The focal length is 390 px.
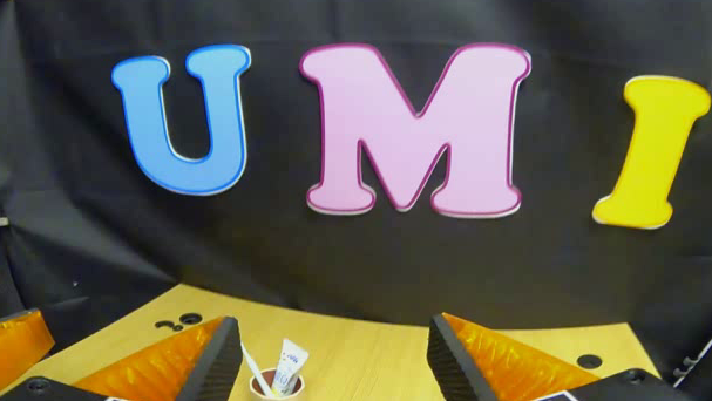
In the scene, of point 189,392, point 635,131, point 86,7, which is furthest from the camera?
point 86,7

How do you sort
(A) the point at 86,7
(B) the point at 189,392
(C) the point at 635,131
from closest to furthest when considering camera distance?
(B) the point at 189,392
(C) the point at 635,131
(A) the point at 86,7

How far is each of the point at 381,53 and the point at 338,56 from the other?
0.232 feet

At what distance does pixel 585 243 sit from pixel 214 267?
821mm

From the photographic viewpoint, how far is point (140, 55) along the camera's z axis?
59.9cm

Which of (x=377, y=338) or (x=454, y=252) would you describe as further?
(x=377, y=338)

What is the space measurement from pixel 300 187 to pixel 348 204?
0.095 meters

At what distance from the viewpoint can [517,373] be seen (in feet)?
0.321

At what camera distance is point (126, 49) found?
598 mm

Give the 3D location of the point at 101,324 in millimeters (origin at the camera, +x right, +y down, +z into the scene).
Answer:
(-748, 458, 894)

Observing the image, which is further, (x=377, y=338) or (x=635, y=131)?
(x=377, y=338)

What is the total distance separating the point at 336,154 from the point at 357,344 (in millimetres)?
452

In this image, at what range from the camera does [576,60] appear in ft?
1.595

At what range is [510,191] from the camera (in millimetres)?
599

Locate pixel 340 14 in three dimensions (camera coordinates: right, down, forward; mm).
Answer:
(-20, -334, 532)

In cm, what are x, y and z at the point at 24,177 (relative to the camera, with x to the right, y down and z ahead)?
(-89.4, -3.1, 72.5)

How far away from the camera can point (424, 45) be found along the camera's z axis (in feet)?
1.739

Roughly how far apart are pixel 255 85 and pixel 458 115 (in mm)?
349

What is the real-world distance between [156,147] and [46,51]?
0.474 metres

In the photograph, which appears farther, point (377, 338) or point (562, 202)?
point (377, 338)

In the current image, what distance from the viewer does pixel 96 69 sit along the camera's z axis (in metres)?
0.630

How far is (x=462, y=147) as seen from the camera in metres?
0.585

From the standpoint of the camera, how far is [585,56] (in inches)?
18.88
